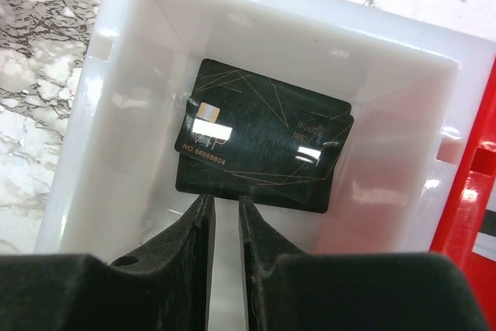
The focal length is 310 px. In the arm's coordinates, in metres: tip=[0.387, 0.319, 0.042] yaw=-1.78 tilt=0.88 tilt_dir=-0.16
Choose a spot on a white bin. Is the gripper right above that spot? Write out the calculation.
White bin: at (262, 25)
Spot straight below the gripper: (229, 198)
Offset right in the image ≈ 0.018 m
Offset up in the image ≈ 0.070 m
Image right, in the arm's axes = (cos(yaw), sin(yaw)) = (cos(-1.78), sin(-1.78)) = (-0.208, -0.978)
Image up, in the arm's axes = (-sin(yaw), cos(yaw)) = (0.978, -0.208)
Move = offset right × image right + offset up × image up = 0.018 × (-0.208, -0.978) + 0.070 × (0.978, -0.208) = (0.065, -0.032) m
Goal = tip + move = (0.387, 0.319) + (0.065, -0.032) = (0.452, 0.287) m
Distance to move = √(0.065² + (-0.032)²) = 0.072 m
Lined up (within 0.02 m)? 0.072 ≥ 0.02, so no
